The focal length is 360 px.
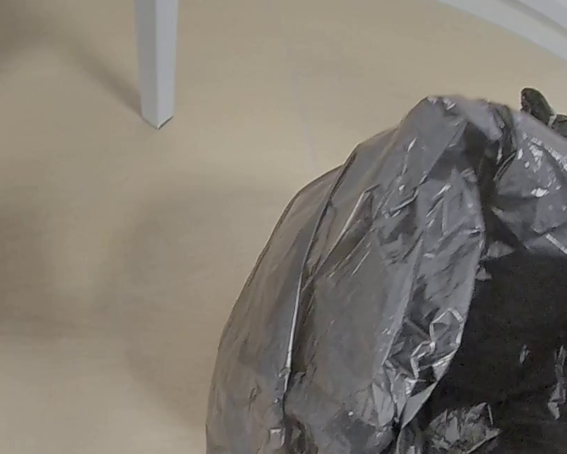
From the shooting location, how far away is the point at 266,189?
1.323 ft

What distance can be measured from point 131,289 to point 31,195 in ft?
0.49

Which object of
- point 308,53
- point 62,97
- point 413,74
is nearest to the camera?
point 62,97

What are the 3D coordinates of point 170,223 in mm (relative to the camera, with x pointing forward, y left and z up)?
(355, 110, 6)

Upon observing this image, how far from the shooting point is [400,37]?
1.963 feet

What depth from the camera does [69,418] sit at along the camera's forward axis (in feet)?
0.83

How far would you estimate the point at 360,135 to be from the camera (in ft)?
1.56

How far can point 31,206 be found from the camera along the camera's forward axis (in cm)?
31.9

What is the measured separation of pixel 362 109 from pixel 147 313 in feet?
1.23

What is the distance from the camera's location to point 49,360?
0.27m

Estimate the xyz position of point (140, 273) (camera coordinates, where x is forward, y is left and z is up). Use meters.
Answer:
(0.326, 0.133, -0.040)

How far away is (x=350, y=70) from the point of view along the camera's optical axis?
52.2cm

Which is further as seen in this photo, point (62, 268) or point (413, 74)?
point (413, 74)

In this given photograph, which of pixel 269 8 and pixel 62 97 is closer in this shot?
pixel 62 97

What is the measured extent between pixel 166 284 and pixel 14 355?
16.2 cm

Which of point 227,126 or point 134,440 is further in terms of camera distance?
point 227,126

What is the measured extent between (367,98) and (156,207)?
1.048 ft

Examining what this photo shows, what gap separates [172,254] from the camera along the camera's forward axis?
34.4 centimetres

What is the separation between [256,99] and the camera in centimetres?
45.0

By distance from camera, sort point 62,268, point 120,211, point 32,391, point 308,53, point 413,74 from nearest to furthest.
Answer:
point 32,391, point 62,268, point 120,211, point 308,53, point 413,74

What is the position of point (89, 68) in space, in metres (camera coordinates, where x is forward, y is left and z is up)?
(0.405, 0.219, 0.206)

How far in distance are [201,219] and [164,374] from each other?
0.519ft

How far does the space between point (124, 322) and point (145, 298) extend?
0.03m
